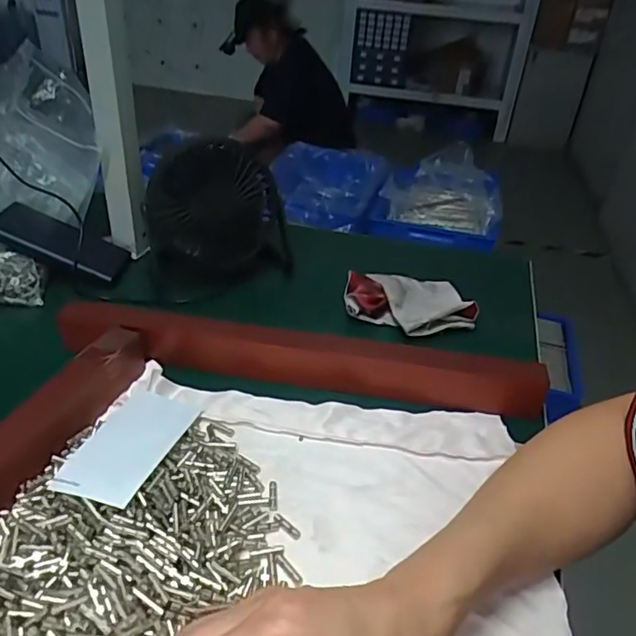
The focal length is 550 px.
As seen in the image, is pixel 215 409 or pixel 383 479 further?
pixel 215 409

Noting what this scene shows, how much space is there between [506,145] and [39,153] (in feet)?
8.279

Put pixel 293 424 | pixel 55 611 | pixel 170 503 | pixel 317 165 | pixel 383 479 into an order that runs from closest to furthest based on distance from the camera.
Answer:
pixel 55 611 → pixel 170 503 → pixel 383 479 → pixel 293 424 → pixel 317 165

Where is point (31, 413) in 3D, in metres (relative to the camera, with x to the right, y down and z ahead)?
(-0.195, 0.065, 0.374)

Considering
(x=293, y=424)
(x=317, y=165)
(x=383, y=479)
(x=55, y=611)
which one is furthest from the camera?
(x=317, y=165)

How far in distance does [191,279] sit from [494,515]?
375 millimetres

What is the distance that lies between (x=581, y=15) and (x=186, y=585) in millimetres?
2768

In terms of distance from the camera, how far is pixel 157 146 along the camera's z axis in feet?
7.543

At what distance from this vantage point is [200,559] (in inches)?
12.31

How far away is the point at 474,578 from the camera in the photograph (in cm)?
26.3

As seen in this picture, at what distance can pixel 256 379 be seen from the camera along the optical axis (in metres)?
0.466

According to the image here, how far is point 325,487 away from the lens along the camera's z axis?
371 millimetres

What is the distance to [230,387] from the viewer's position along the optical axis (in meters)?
0.447

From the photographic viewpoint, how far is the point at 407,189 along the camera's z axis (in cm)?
149.1

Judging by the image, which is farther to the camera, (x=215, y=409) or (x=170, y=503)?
(x=215, y=409)

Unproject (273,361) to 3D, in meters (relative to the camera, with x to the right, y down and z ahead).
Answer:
(-0.037, 0.036, 0.454)

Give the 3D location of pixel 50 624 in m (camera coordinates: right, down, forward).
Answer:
(-0.133, 0.152, 0.273)

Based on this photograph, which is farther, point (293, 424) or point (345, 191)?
point (345, 191)

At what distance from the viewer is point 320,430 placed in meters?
0.413

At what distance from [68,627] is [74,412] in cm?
15.7

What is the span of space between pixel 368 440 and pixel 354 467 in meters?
0.027

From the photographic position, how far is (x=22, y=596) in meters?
0.289

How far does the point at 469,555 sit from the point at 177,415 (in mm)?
232
